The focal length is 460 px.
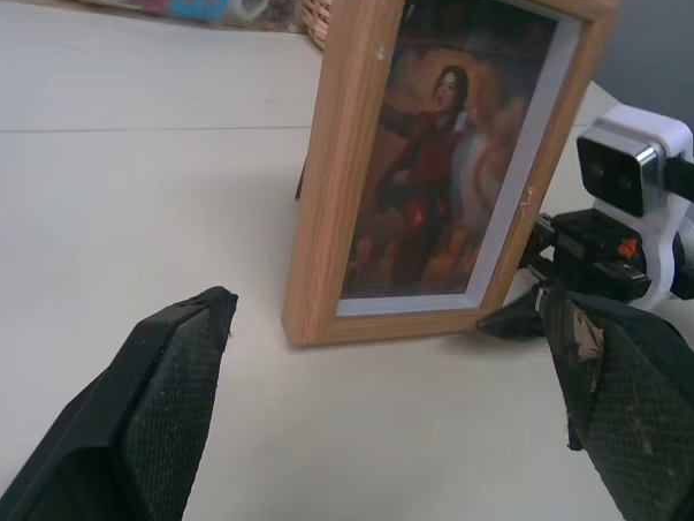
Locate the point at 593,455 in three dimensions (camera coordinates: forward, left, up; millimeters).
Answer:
(80, -44, -35)

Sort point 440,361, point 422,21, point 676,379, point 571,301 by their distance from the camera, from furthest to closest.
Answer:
point 440,361
point 422,21
point 571,301
point 676,379

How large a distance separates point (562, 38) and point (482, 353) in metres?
0.156

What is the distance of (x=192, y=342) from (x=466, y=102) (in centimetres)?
16.1

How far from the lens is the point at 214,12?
44.3cm

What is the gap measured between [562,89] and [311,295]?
0.144m

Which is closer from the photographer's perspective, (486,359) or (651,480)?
(651,480)

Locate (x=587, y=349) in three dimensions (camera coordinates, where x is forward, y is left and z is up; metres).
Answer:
(0.082, -0.044, -0.016)

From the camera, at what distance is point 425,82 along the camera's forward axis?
180 mm

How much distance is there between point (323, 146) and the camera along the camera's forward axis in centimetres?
17.8

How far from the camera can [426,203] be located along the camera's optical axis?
211 mm

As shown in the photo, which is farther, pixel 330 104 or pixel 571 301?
pixel 330 104

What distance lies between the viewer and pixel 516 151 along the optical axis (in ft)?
0.711

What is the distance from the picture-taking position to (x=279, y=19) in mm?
484

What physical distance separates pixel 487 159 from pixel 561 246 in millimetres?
86

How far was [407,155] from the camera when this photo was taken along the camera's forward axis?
0.635 feet

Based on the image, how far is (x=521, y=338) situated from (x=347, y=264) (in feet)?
0.355

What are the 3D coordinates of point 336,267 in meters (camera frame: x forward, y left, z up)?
(0.195, 0.004, -0.003)

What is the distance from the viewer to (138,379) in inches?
2.49

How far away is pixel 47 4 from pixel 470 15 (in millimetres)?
387

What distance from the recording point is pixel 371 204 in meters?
0.196

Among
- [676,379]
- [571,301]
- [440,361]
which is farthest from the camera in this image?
[440,361]
